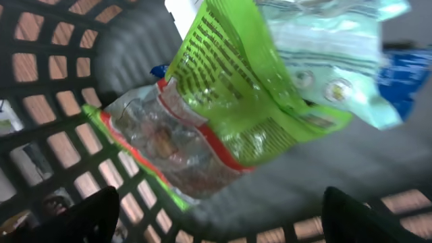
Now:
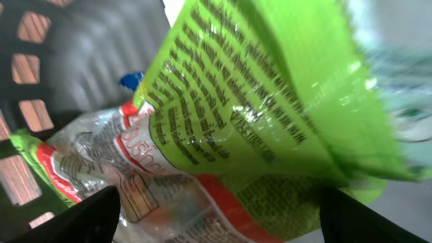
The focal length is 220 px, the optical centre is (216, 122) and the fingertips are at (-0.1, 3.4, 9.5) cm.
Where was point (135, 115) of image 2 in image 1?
[166, 85]
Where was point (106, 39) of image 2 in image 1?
[133, 43]
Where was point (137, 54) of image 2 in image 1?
[155, 51]
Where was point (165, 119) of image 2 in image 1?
[185, 82]
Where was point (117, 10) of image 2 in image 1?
[141, 23]
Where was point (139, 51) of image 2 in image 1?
[157, 50]
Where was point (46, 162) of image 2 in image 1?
[107, 122]
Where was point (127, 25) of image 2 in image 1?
[148, 33]
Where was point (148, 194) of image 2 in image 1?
[171, 141]
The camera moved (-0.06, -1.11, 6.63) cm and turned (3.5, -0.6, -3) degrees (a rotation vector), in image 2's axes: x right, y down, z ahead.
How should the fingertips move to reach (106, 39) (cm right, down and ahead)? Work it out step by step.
In image 1: (133, 43)
Lens distortion: small
Corrected for the turn = (133, 43) rotated by (-3.5, 0.6, 3) degrees = (141, 54)
Disparity in x = 141 - 106 = 35 px
Pixels from centre = 141 - 216 = -75 px
Depth = (focal length · move right - pixels from centre · move ahead) / disparity = (220 · (-0.06) - (-75) · 6.63) / 35 = (-13.2 - (-497.25)) / 35 = 484.05 / 35 = 13.8 cm
Right of the camera = (x - centre x) · depth / focal length = (106 - 216) · 13.8 / 220 = -6.9 cm
Down from the camera = (y - centre y) · depth / focal length = (39 - 122) · 13.8 / 220 = -5.2 cm
From the fingertips = (right, down, depth) - fingertips = (-6.9, -5.2, 13.8) - (-0.1, 3.4, 9.5) = (-6.8, -8.6, 4.3) cm
Would closing now pinch that exact spot? no
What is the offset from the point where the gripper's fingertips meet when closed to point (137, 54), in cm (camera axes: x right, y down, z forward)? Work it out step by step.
In image 1: (155, 51)
Lens distortion: small
Corrected for the turn = (155, 51) rotated by (-3.5, 0.6, 3) degrees = (162, 63)
Disparity in x = 162 - 137 = 25 px
Pixels from centre = 162 - 216 = -54 px
Depth = (focal length · move right - pixels from centre · move ahead) / disparity = (220 · (-0.06) - (-54) · 6.63) / 25 = (-13.2 - (-358.02)) / 25 = 344.82 / 25 = 13.8 cm
Right of the camera = (x - centre x) · depth / focal length = (137 - 216) · 13.8 / 220 = -5.0 cm
Down from the camera = (y - centre y) · depth / focal length = (54 - 122) · 13.8 / 220 = -4.3 cm
From the fingertips = (right, down, depth) - fingertips = (-5.0, -4.3, 13.8) - (-0.1, 3.4, 9.5) = (-4.9, -7.7, 4.3) cm
Would closing now pinch that exact spot? no
